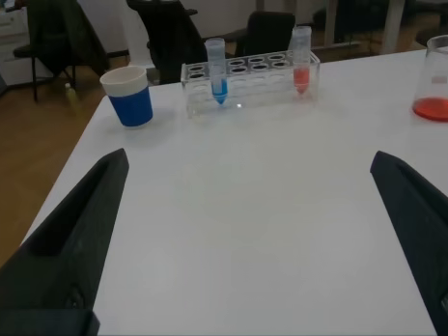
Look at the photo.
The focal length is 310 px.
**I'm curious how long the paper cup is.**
4.1 inches

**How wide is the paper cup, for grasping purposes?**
2.6 inches

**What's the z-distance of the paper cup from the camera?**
21.4 inches

